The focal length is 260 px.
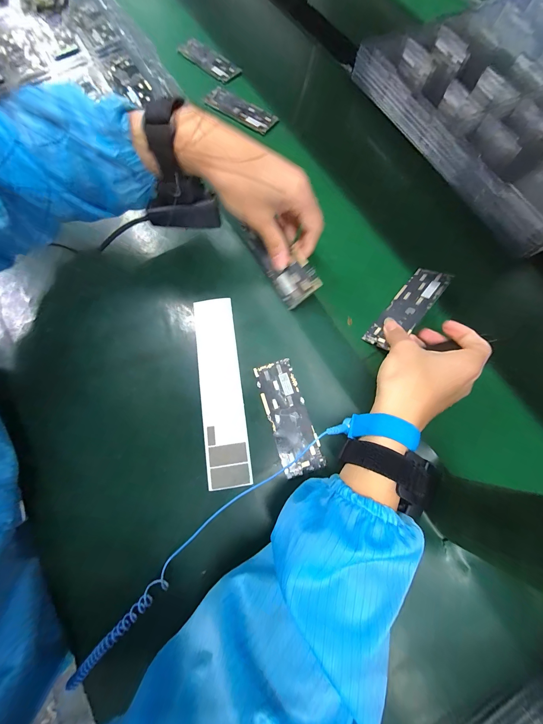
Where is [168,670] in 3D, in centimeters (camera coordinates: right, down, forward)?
(-7.1, 21.4, 18.2)

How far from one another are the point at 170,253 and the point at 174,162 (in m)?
0.137

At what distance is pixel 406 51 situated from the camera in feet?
1.374

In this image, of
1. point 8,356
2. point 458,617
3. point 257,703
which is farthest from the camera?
point 8,356

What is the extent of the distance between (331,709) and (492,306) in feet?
1.699

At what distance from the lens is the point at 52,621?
0.239 meters

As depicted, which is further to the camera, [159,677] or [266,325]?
[266,325]

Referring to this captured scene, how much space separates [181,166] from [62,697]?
0.476 metres

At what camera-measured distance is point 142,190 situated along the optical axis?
257 millimetres

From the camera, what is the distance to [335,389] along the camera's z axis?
30.2 centimetres

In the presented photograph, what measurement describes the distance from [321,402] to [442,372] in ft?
0.396

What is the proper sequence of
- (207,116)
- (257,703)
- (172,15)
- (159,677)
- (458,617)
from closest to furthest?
1. (257,703)
2. (159,677)
3. (207,116)
4. (458,617)
5. (172,15)

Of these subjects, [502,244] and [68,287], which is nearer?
[68,287]

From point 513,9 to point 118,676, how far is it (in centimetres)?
106.2

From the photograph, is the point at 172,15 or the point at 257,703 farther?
the point at 172,15

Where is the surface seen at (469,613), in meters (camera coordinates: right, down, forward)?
(0.190, 0.241, 0.252)

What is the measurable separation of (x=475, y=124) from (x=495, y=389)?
380 millimetres

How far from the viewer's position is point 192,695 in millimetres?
162

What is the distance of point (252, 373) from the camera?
30.6cm

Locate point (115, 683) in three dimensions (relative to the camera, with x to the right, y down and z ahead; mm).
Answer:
(-144, 297, 243)

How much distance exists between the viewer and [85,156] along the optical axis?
225mm

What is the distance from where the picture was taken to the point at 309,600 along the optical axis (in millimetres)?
163

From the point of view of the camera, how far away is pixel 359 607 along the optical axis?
0.533ft
